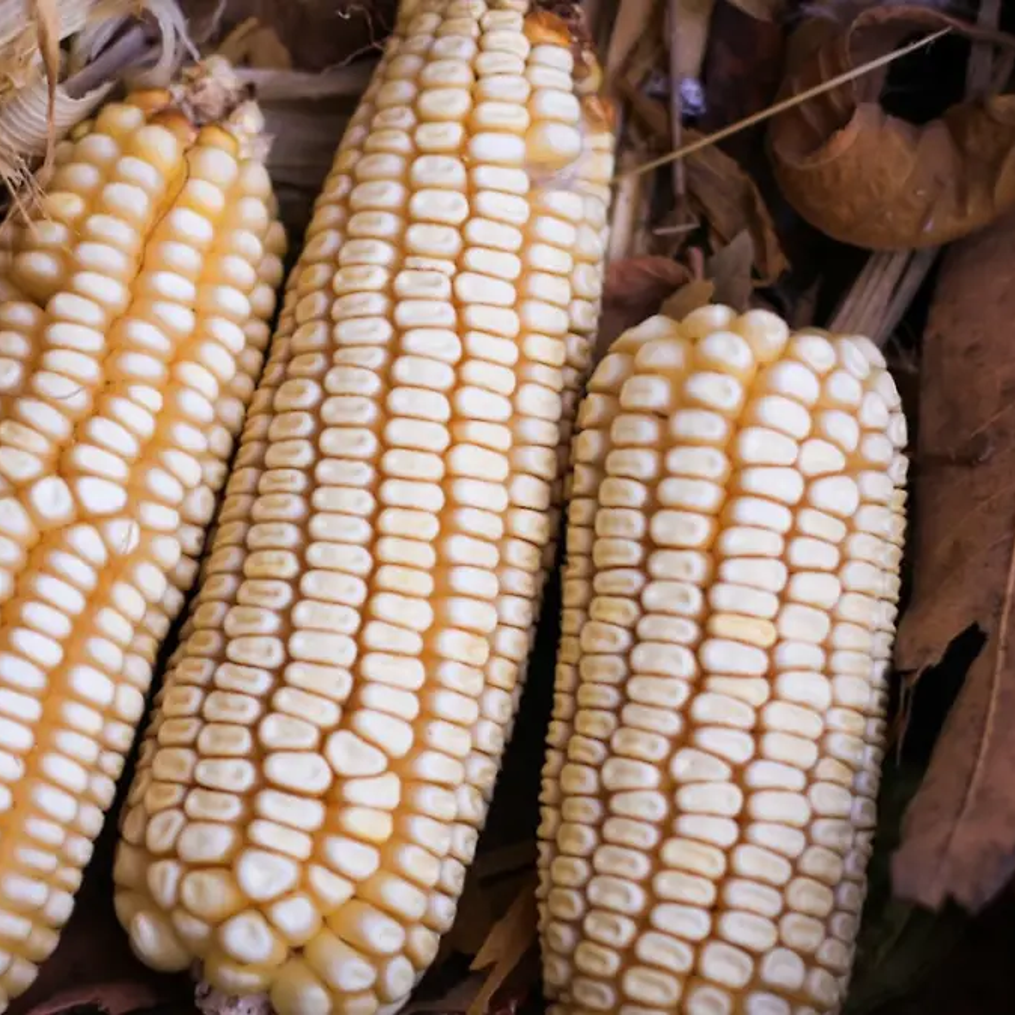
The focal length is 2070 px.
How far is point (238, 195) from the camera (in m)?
0.295
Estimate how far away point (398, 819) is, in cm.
27.4
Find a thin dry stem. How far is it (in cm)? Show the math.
Position in the image: (795, 101)
Opposite edges: (633, 173), (950, 29)
Size in pixels = sqrt((950 - 633)**2 + (173 - 29)**2) = 348 px
Actual size ~ 5.2 cm
Distance = focal length * actual size / size in pixels = 2070 * 5.2 / 348 = 30.9 cm
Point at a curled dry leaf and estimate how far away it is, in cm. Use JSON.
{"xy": [1000, 529], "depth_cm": 29.1}
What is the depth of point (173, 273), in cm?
28.7
